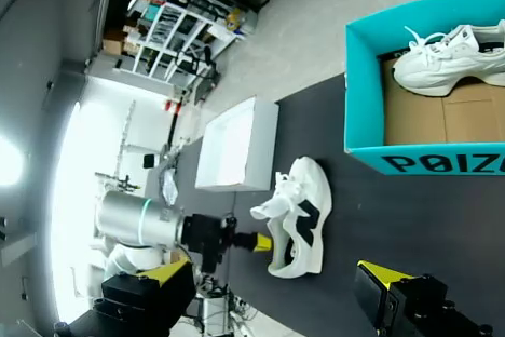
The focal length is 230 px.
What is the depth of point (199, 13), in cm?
244.0
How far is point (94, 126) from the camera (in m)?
3.484
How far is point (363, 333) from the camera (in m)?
0.393
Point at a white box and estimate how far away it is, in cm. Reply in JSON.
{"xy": [236, 144], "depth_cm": 90.1}
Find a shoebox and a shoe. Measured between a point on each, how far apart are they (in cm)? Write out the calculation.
Shoebox: at (468, 159), depth ~ 23.1 cm
Shoe: at (301, 215), depth ~ 49.7 cm
Difference across the image ~ 23.4 cm
Depth difference = 49.7 - 23.1 = 26.6 cm
Total distance = sqrt(difference across the image**2 + depth difference**2) = sqrt(23.4**2 + 26.6**2) = 35.4 cm
